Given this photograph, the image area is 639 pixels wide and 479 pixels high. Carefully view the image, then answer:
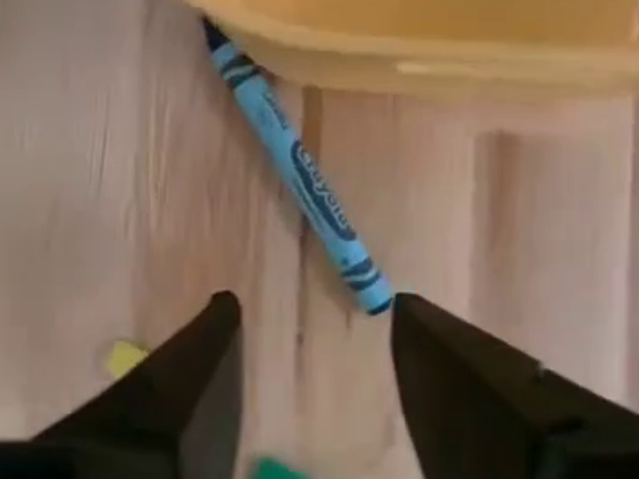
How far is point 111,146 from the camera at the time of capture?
15.0cm

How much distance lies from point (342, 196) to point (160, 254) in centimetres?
5.1

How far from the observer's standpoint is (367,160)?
0.518 ft

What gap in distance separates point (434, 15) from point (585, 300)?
87 mm

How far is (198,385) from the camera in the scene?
2.68 inches

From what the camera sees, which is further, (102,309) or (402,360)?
(102,309)

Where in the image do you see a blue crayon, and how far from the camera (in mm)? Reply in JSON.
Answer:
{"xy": [300, 193], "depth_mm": 149}

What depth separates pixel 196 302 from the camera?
15.5 centimetres

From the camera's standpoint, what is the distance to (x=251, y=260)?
0.156 meters

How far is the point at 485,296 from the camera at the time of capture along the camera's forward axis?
0.535 feet

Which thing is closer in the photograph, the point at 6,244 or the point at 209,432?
the point at 209,432

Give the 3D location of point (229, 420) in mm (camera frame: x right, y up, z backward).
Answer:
(-13, -26, -84)

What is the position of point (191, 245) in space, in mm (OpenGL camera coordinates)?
(-34, -2, -154)

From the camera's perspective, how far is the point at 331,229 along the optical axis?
0.150 meters

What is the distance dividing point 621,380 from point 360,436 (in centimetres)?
7.3

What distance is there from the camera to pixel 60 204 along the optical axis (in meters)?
0.149

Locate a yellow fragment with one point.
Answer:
(124, 356)

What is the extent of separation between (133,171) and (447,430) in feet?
0.345

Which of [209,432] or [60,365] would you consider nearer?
[209,432]
